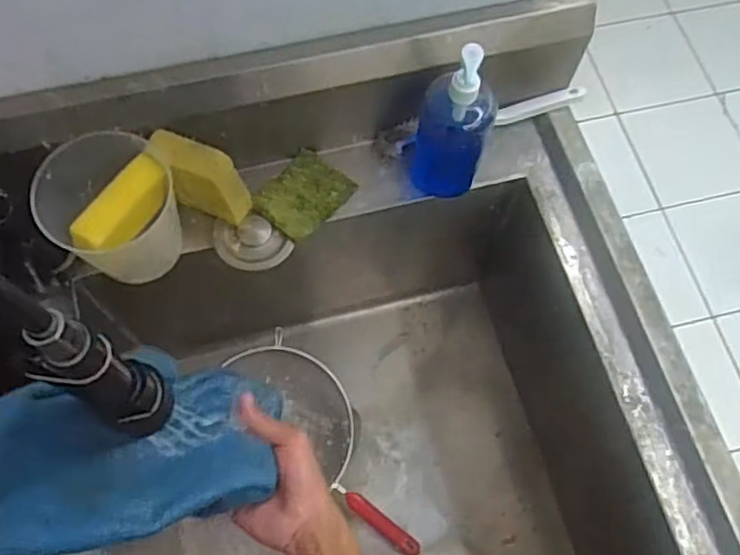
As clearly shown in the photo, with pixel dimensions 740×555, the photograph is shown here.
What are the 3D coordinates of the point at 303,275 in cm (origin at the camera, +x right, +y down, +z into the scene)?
(-9.3, -0.3, 94.6)

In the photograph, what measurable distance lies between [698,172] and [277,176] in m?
1.41

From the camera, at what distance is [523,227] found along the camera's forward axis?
936 millimetres

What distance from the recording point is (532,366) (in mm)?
955

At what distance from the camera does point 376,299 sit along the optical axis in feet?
3.30

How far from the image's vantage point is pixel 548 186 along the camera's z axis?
0.76m

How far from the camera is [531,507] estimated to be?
3.025 feet

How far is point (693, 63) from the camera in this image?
197.9 cm

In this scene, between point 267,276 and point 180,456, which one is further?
point 267,276

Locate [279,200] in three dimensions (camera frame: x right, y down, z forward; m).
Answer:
(-0.097, -0.082, 0.719)

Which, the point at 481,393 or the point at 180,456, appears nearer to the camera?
the point at 180,456

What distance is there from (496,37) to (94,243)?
43.0cm

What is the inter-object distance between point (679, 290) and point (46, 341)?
164.4 cm

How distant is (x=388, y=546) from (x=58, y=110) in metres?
0.64

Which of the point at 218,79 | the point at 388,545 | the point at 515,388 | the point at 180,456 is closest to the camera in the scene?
the point at 180,456

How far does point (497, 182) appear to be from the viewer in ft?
2.48

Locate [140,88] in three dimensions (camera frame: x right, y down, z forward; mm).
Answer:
(-209, -173, 618)

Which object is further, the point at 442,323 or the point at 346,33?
the point at 442,323

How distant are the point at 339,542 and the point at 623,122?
161.8 centimetres

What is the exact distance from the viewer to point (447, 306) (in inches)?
40.34

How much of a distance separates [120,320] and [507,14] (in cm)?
56.4

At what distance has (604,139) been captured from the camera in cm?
186.1

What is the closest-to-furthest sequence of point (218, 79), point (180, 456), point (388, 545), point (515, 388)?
point (180, 456)
point (218, 79)
point (388, 545)
point (515, 388)
